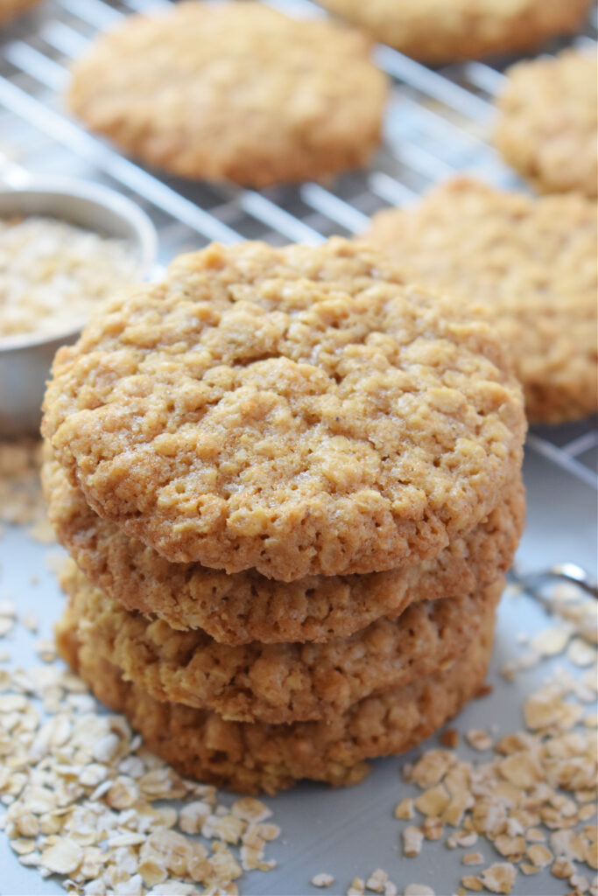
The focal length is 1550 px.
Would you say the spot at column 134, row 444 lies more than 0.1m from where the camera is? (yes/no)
Yes
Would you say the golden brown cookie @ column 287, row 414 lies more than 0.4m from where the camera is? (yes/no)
No
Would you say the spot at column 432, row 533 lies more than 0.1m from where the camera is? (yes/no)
Yes
